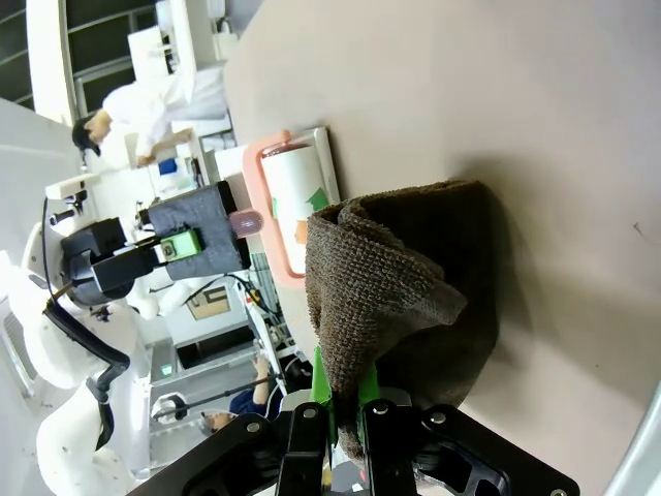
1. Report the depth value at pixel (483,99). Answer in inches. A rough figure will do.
About 6 in from the camera.
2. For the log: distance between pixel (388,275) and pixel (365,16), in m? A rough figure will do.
That's roughly 0.18 m.
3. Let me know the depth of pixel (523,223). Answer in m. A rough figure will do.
Estimated at 0.15 m.
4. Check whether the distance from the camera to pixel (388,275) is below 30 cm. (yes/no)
yes
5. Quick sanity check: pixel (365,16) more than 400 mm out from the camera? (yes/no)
no
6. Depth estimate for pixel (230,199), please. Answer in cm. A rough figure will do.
Maybe 34 cm.
